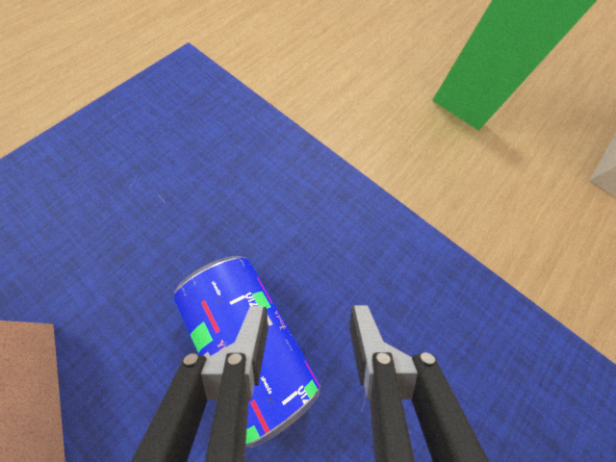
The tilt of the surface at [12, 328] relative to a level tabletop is 90°.
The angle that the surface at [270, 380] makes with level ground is 11°.
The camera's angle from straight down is 21°.
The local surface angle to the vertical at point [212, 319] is 74°.
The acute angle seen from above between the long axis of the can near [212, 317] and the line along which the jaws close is 58°.
